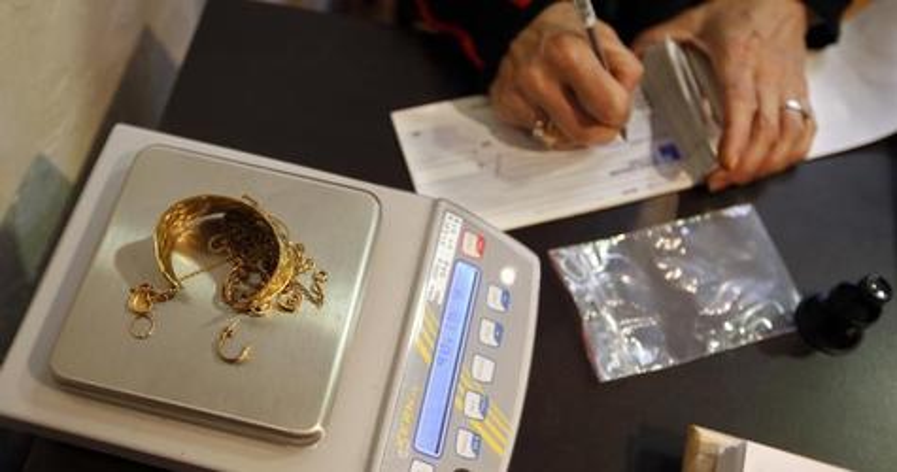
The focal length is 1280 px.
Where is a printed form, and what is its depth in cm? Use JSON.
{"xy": [529, 168], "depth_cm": 73.8}
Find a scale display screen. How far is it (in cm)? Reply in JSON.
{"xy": [446, 359], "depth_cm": 59.1}
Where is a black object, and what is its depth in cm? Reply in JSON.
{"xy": [843, 314], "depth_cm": 67.2}
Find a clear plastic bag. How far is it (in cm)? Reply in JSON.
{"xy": [676, 291], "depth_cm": 70.6}
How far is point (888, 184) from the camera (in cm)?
75.5
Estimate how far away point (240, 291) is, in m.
0.565
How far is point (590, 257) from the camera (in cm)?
70.7
